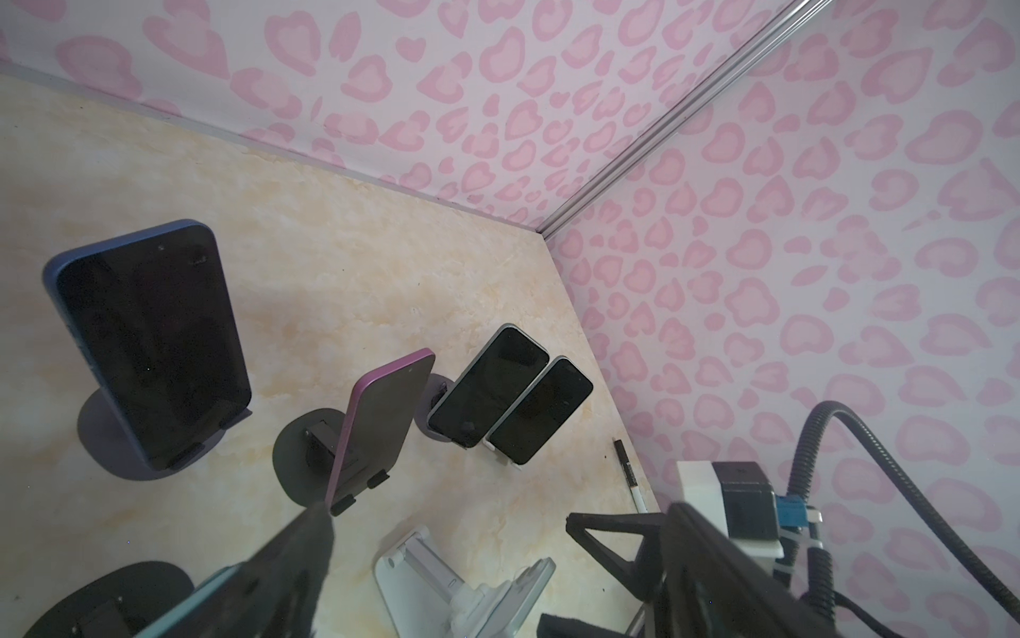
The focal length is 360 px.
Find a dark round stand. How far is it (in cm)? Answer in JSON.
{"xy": [122, 601], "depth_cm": 22.9}
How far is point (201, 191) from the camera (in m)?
0.381
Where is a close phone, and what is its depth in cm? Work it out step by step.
Location: (558, 393)
Opposite edges: (502, 453), (579, 370)
Size in pixels = sqrt((579 - 502)^2 + (453 - 370)^2) = 113 px
Physical size: about 14.5 cm
Distance = focal length * physical size / size in pixels = 360 * 14.5 / 113 = 46.2 cm
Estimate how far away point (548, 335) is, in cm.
72.6
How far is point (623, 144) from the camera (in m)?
0.778
